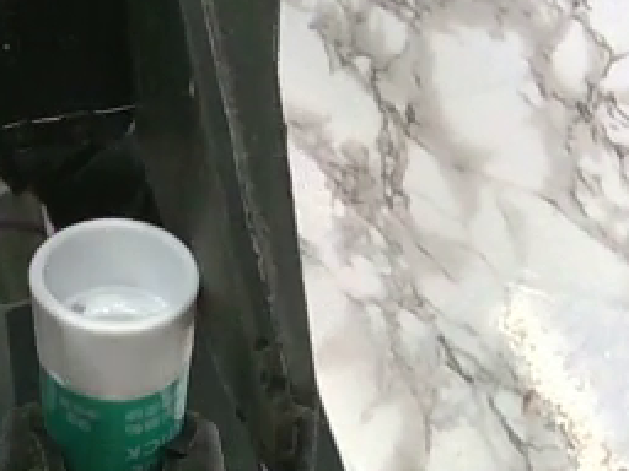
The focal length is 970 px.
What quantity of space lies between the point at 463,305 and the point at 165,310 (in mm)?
403

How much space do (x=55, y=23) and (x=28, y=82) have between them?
1.0 cm

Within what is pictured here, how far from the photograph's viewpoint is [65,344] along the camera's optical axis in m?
0.107

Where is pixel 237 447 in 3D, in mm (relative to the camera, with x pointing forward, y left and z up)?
(486, 40, -108)

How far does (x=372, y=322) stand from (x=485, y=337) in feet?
0.187

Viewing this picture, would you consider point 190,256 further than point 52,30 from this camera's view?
No

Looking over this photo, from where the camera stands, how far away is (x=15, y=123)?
0.152 meters

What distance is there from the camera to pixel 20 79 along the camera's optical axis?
0.488ft

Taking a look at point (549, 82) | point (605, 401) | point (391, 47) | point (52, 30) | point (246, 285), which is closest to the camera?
point (246, 285)

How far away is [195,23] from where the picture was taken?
0.342ft

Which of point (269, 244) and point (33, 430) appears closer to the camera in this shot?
point (269, 244)

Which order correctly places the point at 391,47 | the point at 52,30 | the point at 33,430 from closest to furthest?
the point at 33,430 < the point at 52,30 < the point at 391,47

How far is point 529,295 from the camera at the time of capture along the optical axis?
493 mm

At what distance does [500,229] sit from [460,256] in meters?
0.025

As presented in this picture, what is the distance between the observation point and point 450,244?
520 mm

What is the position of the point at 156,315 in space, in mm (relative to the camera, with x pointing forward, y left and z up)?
(107, 18, -9)

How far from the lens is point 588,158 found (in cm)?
52.8

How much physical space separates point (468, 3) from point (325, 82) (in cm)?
9.6

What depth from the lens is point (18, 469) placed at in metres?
0.111

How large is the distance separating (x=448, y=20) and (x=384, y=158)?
0.338ft

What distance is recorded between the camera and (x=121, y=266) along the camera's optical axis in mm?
113

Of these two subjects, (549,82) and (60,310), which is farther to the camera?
(549,82)

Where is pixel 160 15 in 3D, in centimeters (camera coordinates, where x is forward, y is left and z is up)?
(11.9, 1.9, 2.7)
